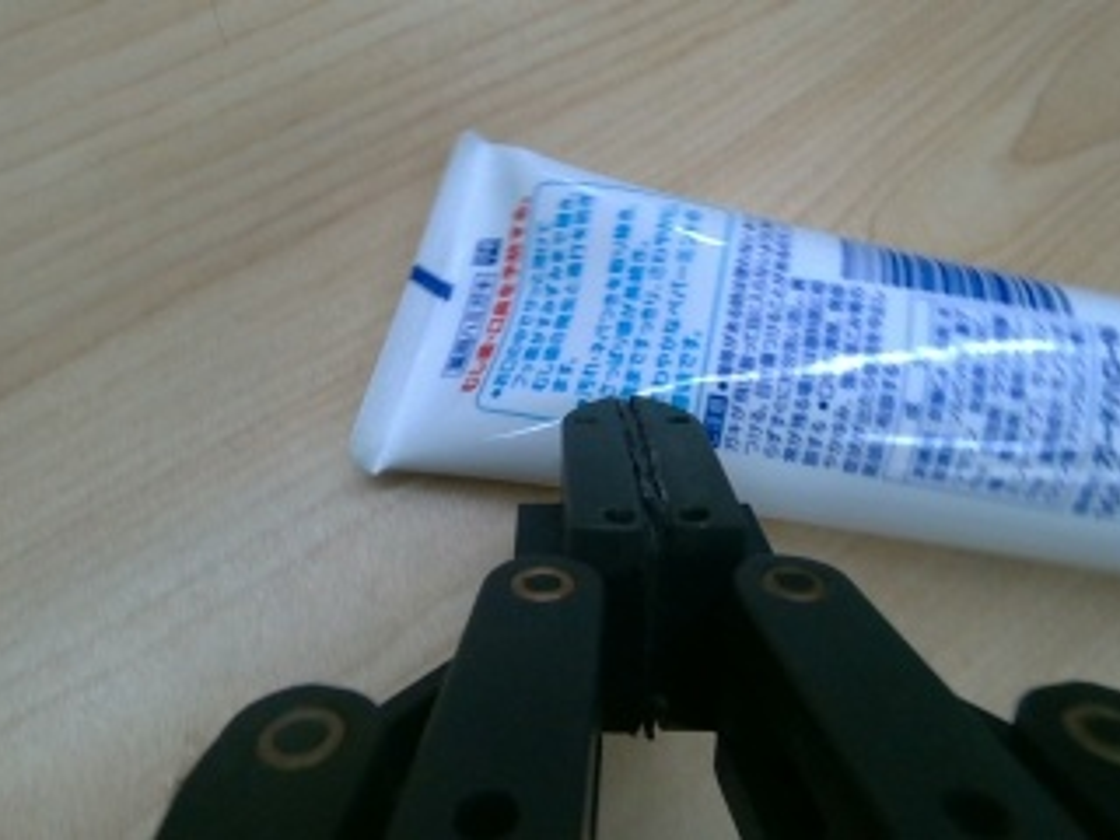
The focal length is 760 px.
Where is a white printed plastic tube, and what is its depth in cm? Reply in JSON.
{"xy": [939, 400], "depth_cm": 11.4}
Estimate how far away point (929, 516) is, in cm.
11.8
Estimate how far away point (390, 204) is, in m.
0.137
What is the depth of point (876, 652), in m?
0.062
